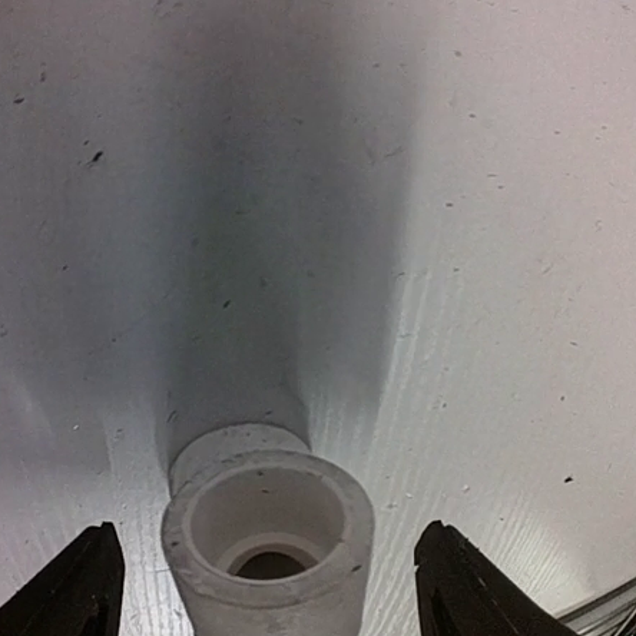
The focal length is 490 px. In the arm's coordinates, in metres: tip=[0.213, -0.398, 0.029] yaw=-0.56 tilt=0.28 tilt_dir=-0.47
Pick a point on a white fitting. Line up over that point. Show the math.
White fitting: pixel (267, 533)
Going straight down, the gripper lands at: (246, 464)
Offset right in the image ≈ -0.004 m
Offset up in the image ≈ 0.014 m, after correcting for the viewing angle (in raw pixels, the point is below the landing spot)
Image right, in the arm's axes = (cos(yaw), sin(yaw)) = (cos(-0.56), sin(-0.56)) = (0.847, -0.531)
Image up, in the arm's axes = (-sin(yaw), cos(yaw)) = (0.531, 0.847)
Move = offset right · image right + offset up · image up = -0.004 · (0.847, -0.531) + 0.014 · (0.531, 0.847) = (0.004, 0.014) m
Target = tip + move = (0.213, -0.398) + (0.004, 0.014) = (0.217, -0.384) m
Distance to move = √(0.004² + 0.014²) = 0.015 m
Lined up before moving (within 0.02 m)? 0.015 < 0.02, so yes
